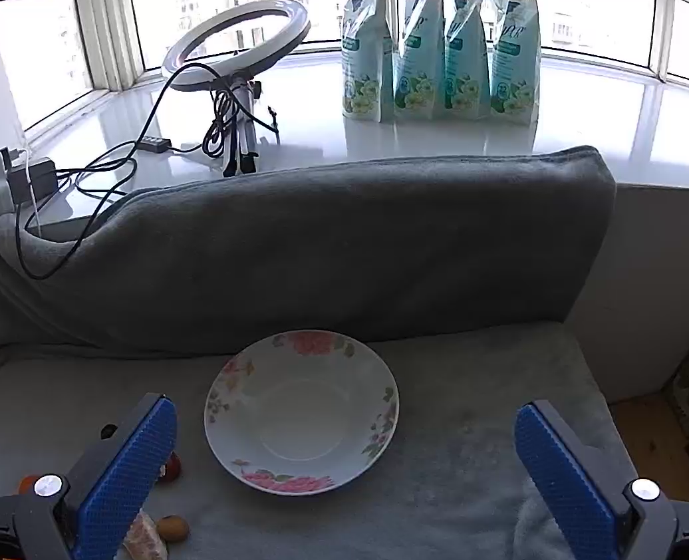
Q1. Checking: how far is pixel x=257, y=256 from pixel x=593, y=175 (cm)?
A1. 32.4 cm or so.

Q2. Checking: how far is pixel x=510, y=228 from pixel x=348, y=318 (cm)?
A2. 18.5 cm or so.

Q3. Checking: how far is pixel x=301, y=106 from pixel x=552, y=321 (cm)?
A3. 43.2 cm or so.

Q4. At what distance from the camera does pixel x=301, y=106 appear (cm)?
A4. About 53.5 cm.

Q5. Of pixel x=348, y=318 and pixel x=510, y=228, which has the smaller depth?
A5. Pixel x=510, y=228 is closest.

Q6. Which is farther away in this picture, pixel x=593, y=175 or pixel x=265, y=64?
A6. Pixel x=265, y=64 is the farther one.

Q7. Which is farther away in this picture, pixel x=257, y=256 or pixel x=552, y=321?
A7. Pixel x=552, y=321 sits farther back.

